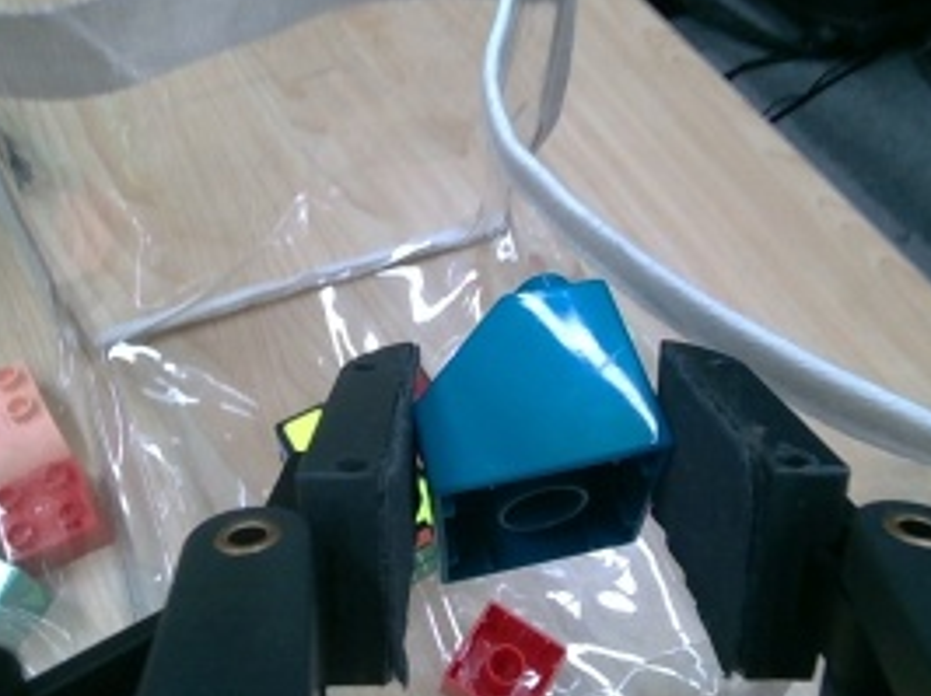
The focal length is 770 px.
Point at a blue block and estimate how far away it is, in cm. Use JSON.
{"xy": [544, 438], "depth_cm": 8.5}
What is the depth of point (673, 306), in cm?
10.7
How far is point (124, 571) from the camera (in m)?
0.280
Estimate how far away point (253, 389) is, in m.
0.326
